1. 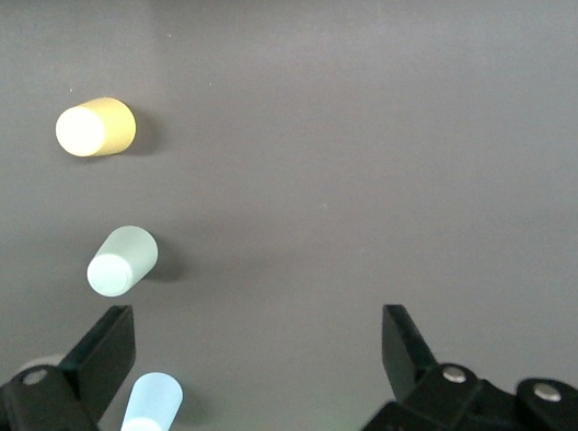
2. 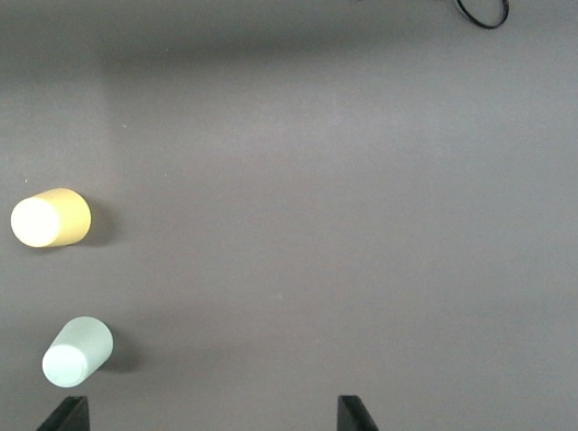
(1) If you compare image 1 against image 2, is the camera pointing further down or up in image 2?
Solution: up
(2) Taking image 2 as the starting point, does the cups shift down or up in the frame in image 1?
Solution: up
